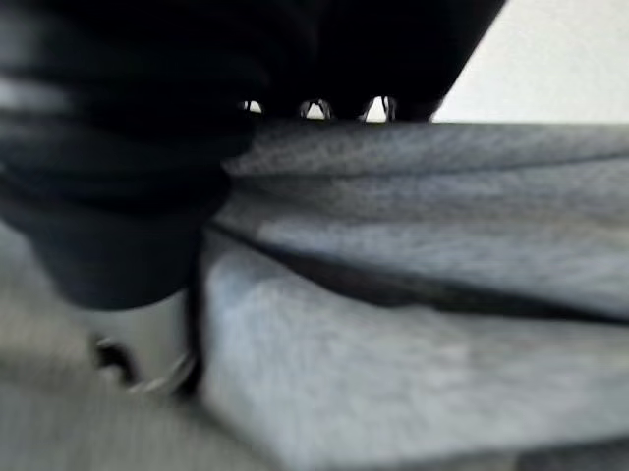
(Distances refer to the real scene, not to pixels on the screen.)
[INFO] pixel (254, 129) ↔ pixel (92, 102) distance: 3.1 centimeters.
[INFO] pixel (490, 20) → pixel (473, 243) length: 5.8 centimeters.
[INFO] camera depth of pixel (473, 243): 7.6 centimeters.
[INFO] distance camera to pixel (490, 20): 8.0 centimeters.
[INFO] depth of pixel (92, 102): 4.8 centimeters.
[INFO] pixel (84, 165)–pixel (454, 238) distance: 7.8 centimeters.
